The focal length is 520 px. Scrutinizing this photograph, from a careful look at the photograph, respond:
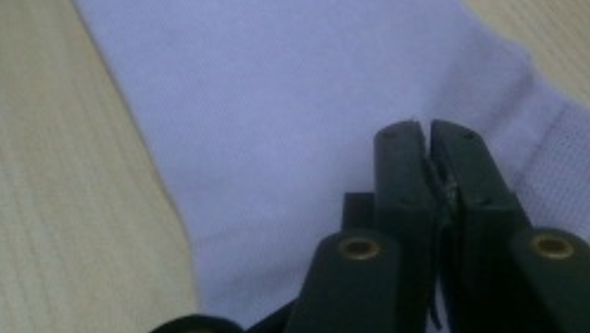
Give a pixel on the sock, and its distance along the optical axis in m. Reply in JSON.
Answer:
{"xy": [277, 46], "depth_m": 0.114}

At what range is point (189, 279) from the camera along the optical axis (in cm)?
11.4

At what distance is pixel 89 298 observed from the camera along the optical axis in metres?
0.118

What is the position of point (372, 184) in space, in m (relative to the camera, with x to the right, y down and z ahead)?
(0.015, 0.003, 0.098)

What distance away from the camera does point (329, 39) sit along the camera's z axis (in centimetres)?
11.3

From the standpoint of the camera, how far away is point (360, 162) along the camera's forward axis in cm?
10.0

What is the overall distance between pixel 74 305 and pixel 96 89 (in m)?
0.050

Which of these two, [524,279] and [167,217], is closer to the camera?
[524,279]

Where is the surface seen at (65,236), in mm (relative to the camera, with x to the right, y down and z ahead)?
(-49, 15, 123)

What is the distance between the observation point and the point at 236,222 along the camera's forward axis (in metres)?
0.102

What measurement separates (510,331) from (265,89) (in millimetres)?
67

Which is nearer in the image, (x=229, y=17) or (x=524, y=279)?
(x=524, y=279)

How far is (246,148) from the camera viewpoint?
10.4cm

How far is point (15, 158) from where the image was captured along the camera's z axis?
0.428 feet

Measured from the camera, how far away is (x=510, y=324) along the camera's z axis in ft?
0.211

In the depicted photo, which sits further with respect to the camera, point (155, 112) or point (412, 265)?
point (155, 112)

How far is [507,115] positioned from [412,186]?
1.50 inches

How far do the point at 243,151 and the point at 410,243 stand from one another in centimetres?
4.4
